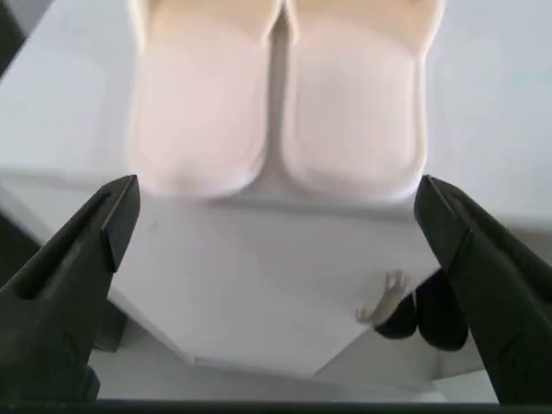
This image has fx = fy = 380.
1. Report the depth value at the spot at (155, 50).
about 283 mm
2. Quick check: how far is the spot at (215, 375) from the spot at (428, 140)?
about 771 mm
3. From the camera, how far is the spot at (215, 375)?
about 838 mm
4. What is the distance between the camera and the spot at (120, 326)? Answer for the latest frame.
about 887 mm
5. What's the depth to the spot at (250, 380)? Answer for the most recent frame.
about 828 mm
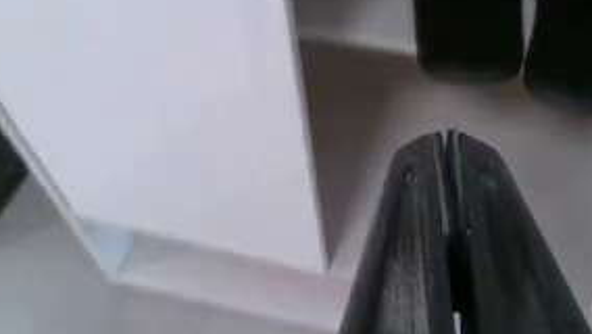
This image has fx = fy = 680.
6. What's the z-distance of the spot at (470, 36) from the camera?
about 470 mm
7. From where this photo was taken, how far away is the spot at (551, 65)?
about 445 mm
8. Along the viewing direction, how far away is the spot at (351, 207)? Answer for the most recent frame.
about 666 mm
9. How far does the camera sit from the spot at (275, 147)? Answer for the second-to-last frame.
about 238 mm
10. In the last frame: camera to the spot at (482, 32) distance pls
about 468 mm
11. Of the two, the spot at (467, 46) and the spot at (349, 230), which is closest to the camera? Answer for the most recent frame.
the spot at (467, 46)
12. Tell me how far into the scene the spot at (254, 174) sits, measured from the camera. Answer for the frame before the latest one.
about 225 mm
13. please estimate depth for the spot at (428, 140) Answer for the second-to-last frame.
about 233 mm
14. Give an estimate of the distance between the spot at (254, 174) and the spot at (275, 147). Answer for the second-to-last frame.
about 25 mm
